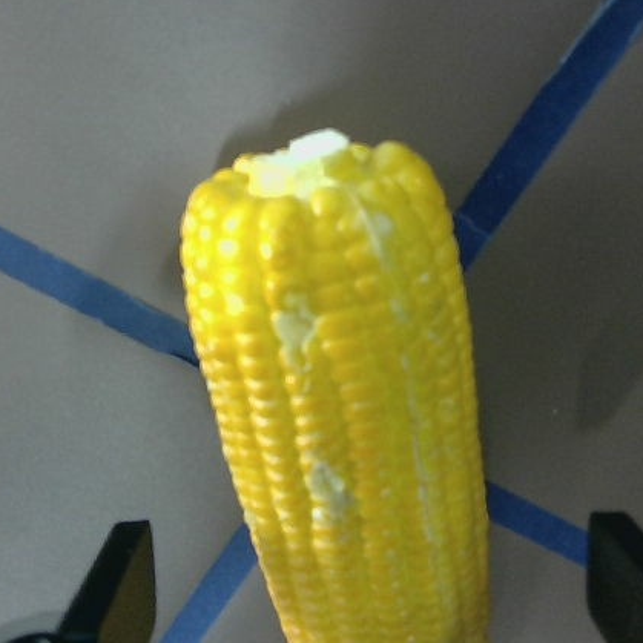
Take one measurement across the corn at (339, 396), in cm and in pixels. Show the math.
Real span ≈ 4.9 cm
Edge pixels: (217, 417), (473, 374)
Apparent span = √((473 − 217)² + (417 − 374)²) = 260 px
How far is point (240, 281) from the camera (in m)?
0.116
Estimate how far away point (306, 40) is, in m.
0.144
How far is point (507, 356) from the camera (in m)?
0.170
